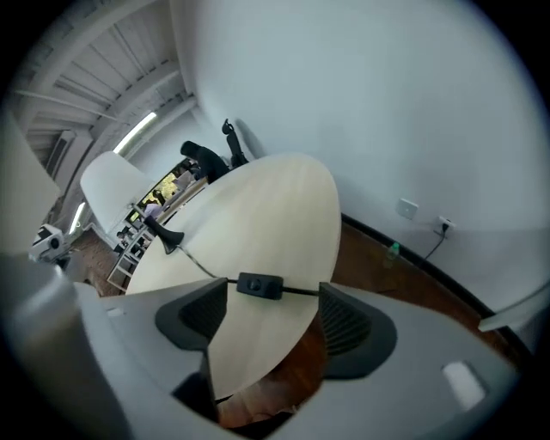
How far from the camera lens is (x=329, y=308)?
0.068 metres

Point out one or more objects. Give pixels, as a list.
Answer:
- oblong black switch (259, 286)

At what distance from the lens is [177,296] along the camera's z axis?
50 millimetres
